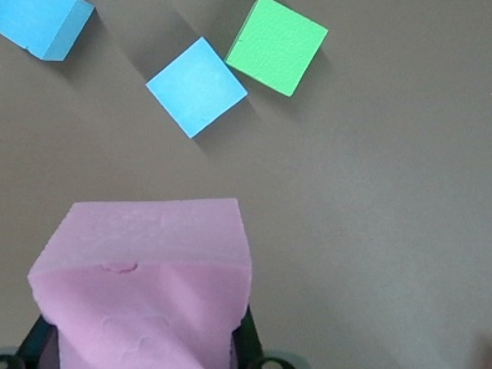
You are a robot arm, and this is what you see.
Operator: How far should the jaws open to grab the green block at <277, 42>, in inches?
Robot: roughly 2.4 in
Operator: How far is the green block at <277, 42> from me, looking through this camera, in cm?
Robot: 38.3 cm.
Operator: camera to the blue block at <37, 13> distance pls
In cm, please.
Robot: It's about 39.3 cm away.
